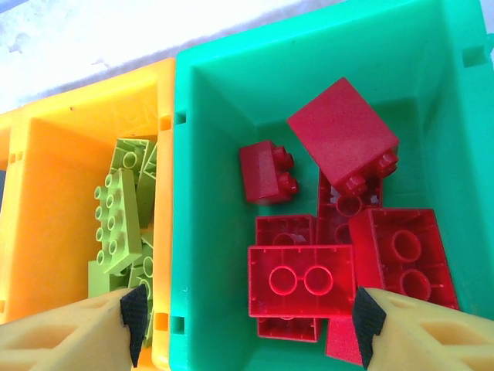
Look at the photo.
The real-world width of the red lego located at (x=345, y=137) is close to 3.2 cm.
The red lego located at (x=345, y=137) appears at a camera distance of 12.9 cm.
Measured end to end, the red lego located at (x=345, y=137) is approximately 4.6 cm.
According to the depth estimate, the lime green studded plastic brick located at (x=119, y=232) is 19.0 cm from the camera.
